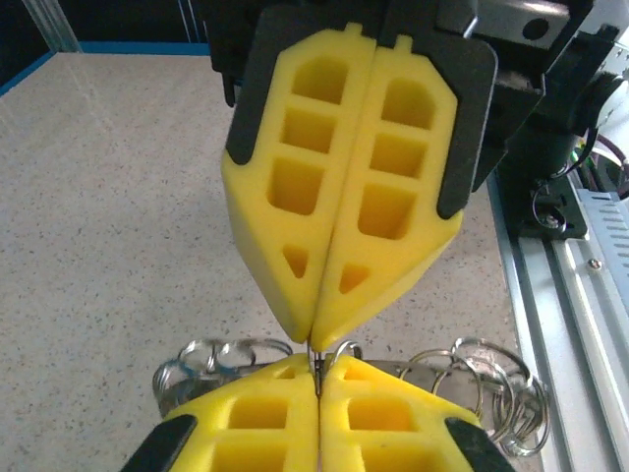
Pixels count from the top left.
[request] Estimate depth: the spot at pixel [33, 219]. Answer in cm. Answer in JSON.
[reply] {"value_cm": 40.8}
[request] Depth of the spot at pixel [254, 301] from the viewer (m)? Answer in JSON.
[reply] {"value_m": 0.331}
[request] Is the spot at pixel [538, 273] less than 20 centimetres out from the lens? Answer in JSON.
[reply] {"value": false}
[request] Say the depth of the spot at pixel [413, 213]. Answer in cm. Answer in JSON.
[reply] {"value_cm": 7.6}
